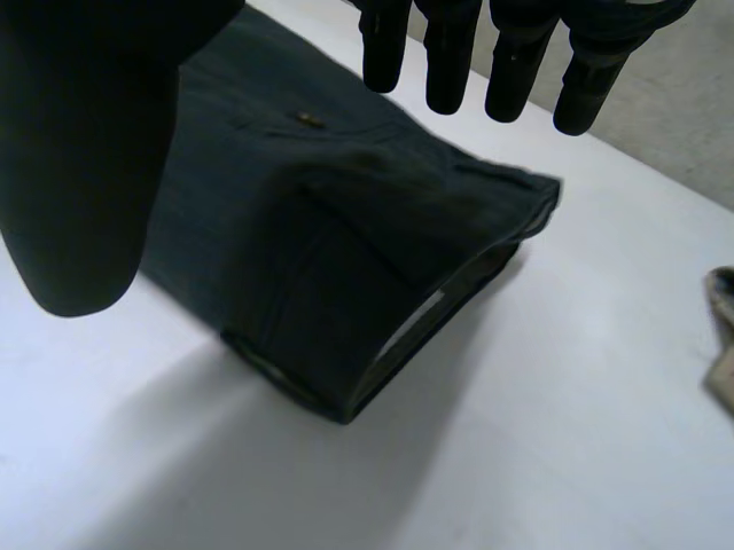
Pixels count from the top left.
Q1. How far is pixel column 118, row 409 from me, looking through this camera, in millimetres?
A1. 146 millimetres

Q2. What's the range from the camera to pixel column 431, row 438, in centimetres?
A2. 17.7 centimetres

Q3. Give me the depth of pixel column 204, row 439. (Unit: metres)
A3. 0.148 metres

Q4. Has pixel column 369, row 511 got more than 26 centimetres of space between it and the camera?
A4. nope

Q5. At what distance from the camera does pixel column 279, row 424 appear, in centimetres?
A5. 16.1 centimetres

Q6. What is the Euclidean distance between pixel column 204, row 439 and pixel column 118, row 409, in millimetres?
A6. 29 millimetres

